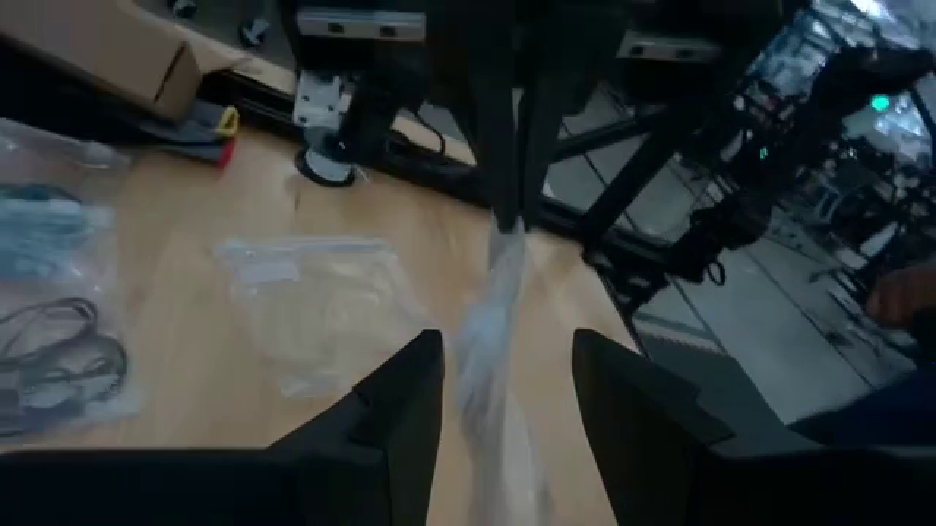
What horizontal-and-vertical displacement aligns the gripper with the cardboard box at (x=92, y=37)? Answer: Left by 27.2 cm and up by 9.4 cm
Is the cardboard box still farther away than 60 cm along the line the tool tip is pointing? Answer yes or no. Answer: No
